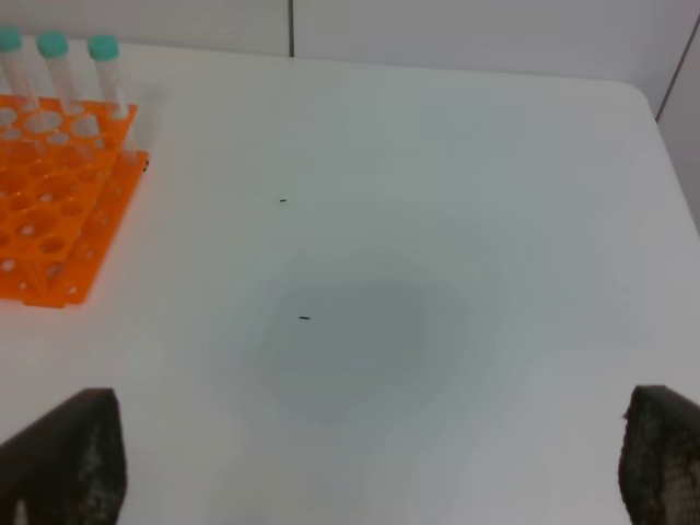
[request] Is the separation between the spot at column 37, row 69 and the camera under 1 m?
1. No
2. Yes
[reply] 2
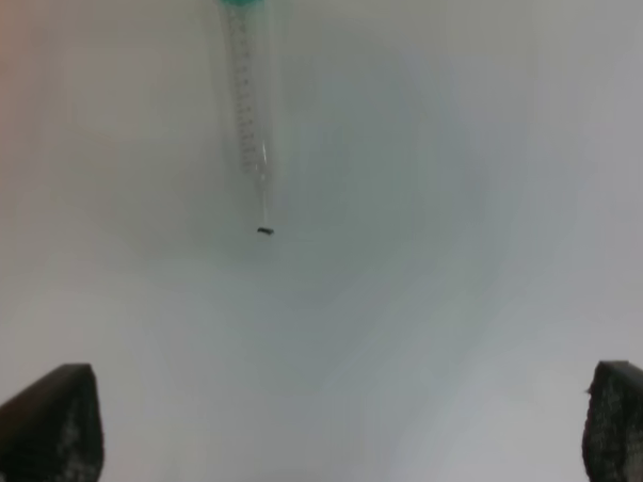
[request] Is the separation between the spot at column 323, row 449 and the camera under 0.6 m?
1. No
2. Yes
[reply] 2
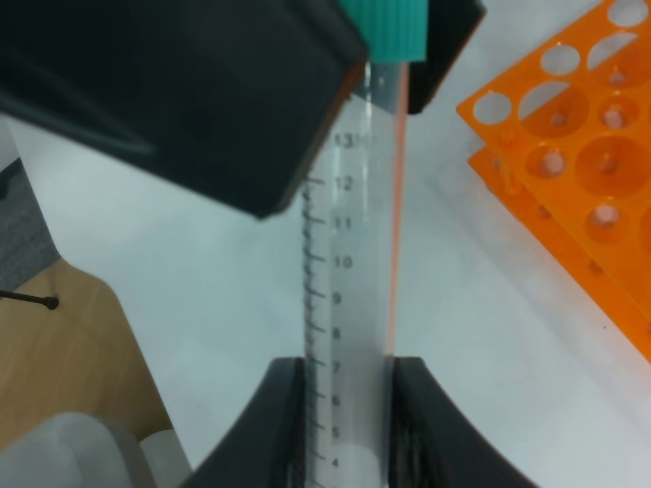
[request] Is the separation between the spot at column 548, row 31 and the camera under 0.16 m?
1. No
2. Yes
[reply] 1
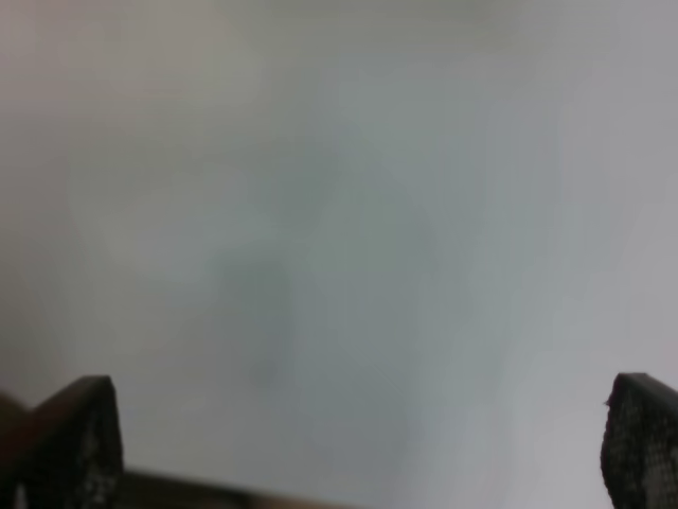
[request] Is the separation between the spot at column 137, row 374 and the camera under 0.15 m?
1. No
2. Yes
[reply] 1
